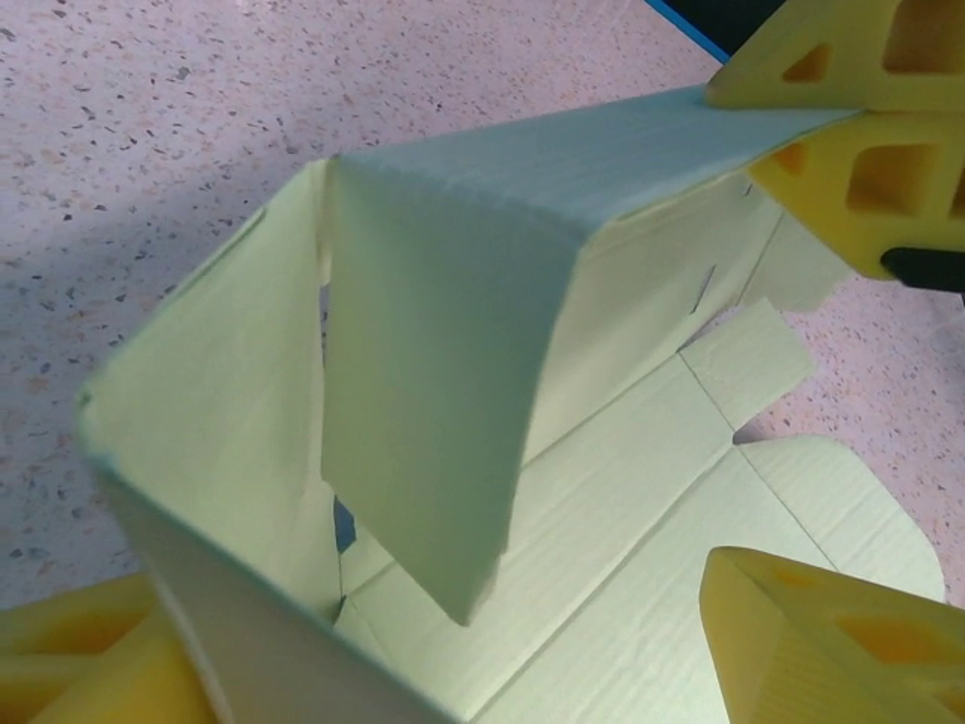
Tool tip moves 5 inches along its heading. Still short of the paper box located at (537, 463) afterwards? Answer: no
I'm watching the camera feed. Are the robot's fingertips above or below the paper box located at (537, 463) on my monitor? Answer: below
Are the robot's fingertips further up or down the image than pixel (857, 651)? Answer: up
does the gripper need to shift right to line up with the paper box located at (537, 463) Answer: yes
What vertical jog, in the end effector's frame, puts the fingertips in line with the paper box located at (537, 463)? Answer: down: 1.4 inches
